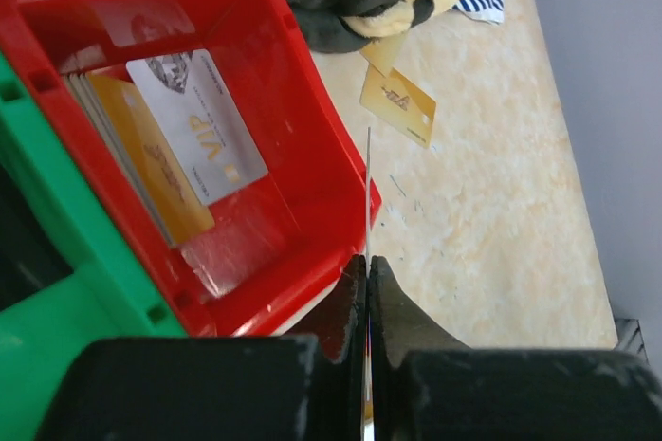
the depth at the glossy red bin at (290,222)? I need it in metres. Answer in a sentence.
The camera is separated from the glossy red bin at (290,222) by 0.275 metres.

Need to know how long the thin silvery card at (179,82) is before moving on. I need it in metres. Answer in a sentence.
The span of the thin silvery card at (179,82) along its longest direction is 0.086 metres.

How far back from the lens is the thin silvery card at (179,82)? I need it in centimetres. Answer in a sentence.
The distance between the lens and the thin silvery card at (179,82) is 23.5 centimetres.

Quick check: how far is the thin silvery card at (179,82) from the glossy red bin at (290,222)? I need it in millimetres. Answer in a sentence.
The distance separating the thin silvery card at (179,82) and the glossy red bin at (290,222) is roughly 107 millimetres.

